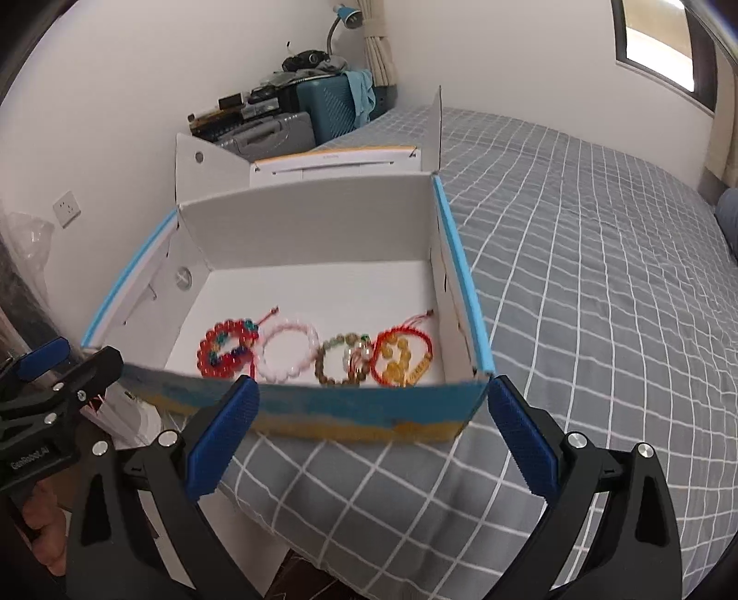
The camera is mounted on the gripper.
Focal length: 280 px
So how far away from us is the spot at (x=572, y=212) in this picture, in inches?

It's 18.6 inches away.

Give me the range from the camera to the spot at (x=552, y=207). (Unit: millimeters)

Depth: 483 millimeters.

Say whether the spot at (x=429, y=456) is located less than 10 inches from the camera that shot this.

Yes

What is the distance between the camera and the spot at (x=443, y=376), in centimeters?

The depth is 24.7 centimeters.

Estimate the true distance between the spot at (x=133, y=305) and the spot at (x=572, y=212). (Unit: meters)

Somewhere around 0.744 meters.

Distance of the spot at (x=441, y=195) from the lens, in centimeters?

24.3 centimeters.

